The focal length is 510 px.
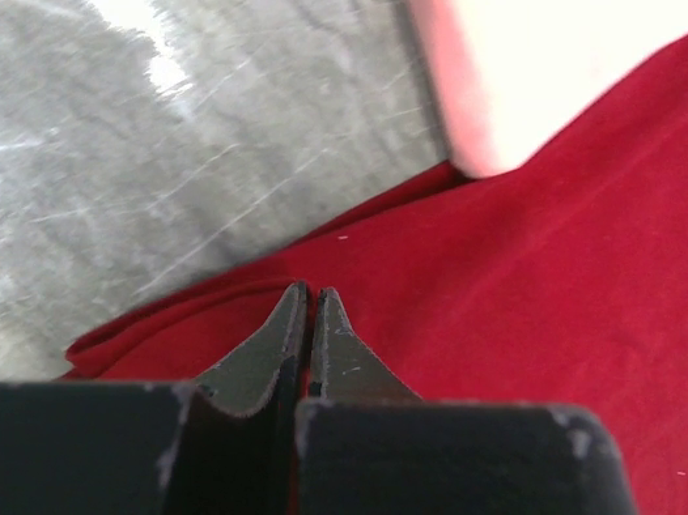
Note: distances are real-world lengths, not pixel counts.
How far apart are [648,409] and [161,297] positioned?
1.071ft

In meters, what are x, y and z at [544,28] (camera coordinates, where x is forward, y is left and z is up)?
(0.182, -0.073, 0.083)

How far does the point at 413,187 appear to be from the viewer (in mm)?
215

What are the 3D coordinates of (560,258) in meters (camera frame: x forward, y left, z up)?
(0.264, -0.111, 0.000)

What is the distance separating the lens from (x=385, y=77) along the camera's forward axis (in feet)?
0.642

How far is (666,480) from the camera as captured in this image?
39.0cm

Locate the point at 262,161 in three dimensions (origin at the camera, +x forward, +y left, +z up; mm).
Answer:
(187, 30, 35)

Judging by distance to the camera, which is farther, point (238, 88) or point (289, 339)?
point (238, 88)

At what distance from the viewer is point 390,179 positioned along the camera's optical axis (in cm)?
21.2

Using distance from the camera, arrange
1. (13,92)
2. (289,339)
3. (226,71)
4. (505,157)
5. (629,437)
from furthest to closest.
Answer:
1. (629,437)
2. (505,157)
3. (226,71)
4. (13,92)
5. (289,339)

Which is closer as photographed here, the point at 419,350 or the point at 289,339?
the point at 289,339

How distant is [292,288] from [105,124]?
84 millimetres

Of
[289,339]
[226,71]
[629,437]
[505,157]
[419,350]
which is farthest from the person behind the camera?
[629,437]

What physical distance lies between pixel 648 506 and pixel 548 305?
9.27 inches

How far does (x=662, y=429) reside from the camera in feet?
1.194

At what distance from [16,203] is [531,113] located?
0.599 ft

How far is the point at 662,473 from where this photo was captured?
15.15 inches

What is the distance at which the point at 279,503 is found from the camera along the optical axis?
0.068m

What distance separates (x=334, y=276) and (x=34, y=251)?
108mm

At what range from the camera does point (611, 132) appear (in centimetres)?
23.9

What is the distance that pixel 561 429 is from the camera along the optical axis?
0.033 metres

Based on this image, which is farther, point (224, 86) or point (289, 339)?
point (224, 86)

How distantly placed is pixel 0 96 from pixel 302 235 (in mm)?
110
